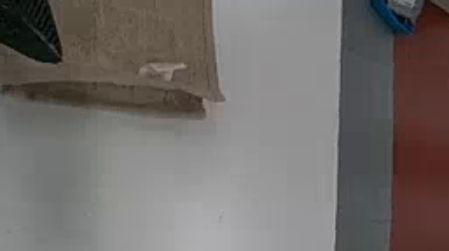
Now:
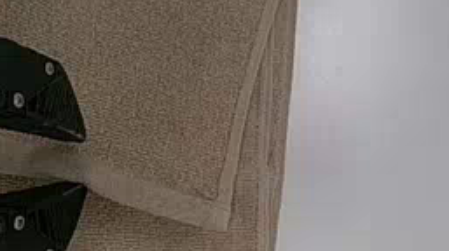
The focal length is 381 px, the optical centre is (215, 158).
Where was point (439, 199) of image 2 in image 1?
out of view
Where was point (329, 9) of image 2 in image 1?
out of view
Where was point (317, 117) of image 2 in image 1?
out of view
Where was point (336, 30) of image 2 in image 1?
out of view
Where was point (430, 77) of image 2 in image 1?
out of view
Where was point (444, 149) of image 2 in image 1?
out of view
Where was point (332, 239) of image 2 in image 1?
out of view
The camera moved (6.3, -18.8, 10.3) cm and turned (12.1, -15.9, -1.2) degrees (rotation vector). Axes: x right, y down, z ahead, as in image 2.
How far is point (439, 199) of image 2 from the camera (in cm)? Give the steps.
In image 1: out of view, so can't triangulate
Estimated depth ≈ 31.0 cm
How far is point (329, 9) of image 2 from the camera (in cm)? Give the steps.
In image 1: out of view, so can't triangulate
Estimated depth ≈ 31.2 cm
